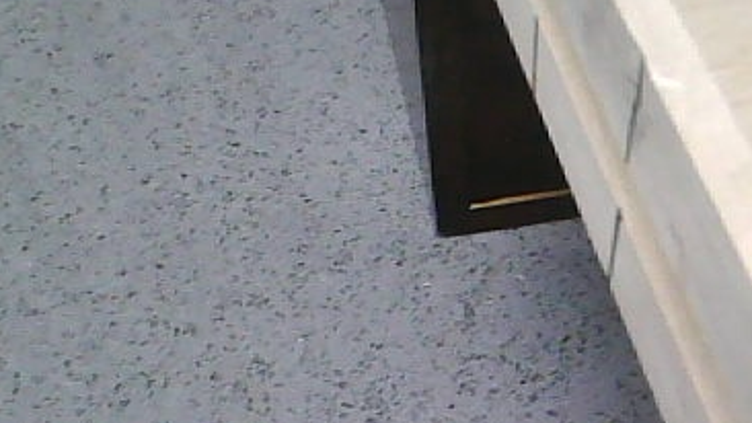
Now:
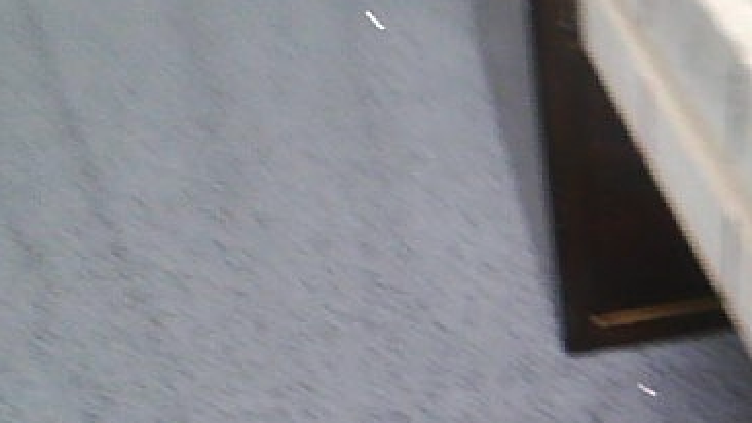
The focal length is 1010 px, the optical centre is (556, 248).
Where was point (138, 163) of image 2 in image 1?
out of view
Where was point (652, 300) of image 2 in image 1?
[528, 185]
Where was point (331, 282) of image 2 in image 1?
[183, 137]
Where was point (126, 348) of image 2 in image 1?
out of view
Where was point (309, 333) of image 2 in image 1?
[160, 198]
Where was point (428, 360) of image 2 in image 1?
[292, 235]
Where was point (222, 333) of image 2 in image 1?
[61, 194]
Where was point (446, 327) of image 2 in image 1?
[311, 197]
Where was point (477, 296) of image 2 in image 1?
[345, 162]
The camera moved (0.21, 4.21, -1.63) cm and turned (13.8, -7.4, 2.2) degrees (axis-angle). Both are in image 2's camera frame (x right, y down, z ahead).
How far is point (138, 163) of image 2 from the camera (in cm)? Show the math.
In image 1: out of view, so can't triangulate
Depth by eye ≈ 48.9 cm
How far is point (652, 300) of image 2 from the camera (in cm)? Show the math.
In image 1: (528, 185)
Lens distortion: small
Corrected for the turn = (528, 185) rotated by (-13.8, 7.4, -2.2) degrees = (662, 429)
Disparity in y = 429 - 300 = 129 px
Pixels from centre = 429 - 248 = 181 px
Depth = (focal length · move down - pixels from centre · move ahead) / disparity = (1010 · 4.21 - 181 · (-1.63)) / 129 = (4252.1 - (-295.03)) / 129 = 4547.13 / 129 = 35.2 cm
